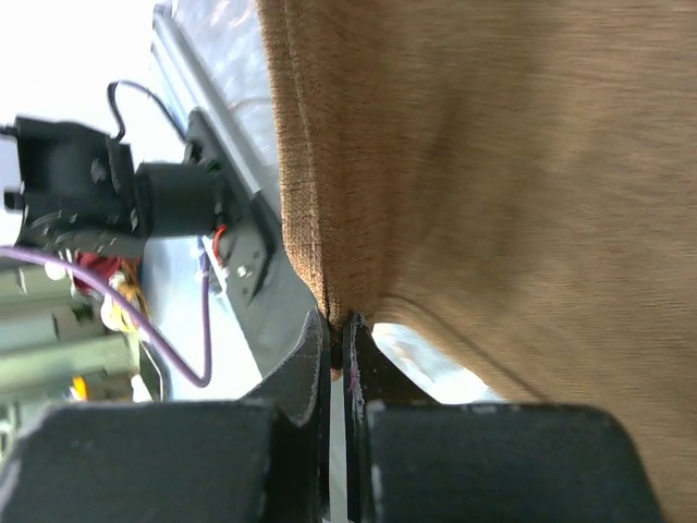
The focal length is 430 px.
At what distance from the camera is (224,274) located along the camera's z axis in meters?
0.374

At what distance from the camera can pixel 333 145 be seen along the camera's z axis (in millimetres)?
147

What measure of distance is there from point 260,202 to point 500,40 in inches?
8.42

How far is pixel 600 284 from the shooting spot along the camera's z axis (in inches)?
5.08

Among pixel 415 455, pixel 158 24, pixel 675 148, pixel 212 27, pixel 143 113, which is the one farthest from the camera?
pixel 143 113

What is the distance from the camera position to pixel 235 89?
341mm

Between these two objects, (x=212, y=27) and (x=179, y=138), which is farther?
(x=179, y=138)

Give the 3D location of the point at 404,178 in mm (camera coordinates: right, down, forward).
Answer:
(24, -35, 174)

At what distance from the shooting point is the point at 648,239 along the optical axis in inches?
4.64

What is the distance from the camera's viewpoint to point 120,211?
0.971 feet

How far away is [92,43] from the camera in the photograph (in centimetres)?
51.6

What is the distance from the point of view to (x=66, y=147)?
281 millimetres

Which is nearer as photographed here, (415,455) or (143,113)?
(415,455)

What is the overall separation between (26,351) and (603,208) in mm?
4838

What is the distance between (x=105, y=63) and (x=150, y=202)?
34.3 centimetres

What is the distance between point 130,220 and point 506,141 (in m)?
0.265

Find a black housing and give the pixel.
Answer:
(98, 196)

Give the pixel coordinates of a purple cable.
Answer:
(156, 335)

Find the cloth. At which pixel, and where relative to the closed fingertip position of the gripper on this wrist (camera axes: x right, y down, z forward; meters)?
(490, 163), offset (0.054, -0.057, 0.006)

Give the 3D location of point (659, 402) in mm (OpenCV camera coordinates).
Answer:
(89, 40, 120)
